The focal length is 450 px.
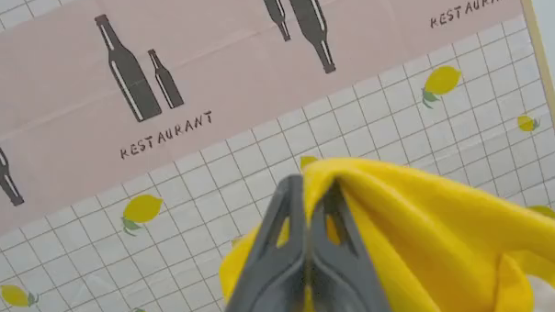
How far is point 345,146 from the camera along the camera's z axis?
0.794m

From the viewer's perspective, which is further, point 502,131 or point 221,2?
point 502,131

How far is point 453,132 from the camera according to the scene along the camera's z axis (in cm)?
82.8

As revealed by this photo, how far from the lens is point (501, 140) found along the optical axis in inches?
33.04

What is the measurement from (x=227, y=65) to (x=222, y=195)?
229 millimetres

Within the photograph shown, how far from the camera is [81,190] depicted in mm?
780

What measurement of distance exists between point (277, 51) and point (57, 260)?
539 millimetres

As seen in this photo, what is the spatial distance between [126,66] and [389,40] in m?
0.450

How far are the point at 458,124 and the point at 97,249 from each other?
0.698 m

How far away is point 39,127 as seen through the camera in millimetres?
749

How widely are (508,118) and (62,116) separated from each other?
0.798 m

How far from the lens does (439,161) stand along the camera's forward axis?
0.836 meters

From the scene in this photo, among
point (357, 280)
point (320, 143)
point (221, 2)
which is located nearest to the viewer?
point (357, 280)

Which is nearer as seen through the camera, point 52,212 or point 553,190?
point 52,212

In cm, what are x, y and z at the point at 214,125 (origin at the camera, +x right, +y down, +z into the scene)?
(-10.9, -5.4, 78.1)

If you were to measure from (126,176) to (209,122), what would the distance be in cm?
17.2

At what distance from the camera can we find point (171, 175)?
79.1 centimetres

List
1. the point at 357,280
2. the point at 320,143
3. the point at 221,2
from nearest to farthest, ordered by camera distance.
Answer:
the point at 357,280, the point at 221,2, the point at 320,143

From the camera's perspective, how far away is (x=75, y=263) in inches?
31.83

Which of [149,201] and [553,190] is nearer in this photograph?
[149,201]

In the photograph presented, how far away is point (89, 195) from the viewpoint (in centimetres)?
78.3

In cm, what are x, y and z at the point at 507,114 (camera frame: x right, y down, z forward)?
(43.4, -8.0, 83.0)

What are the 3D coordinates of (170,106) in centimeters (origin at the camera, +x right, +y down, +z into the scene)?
(-18.2, -8.4, 76.6)
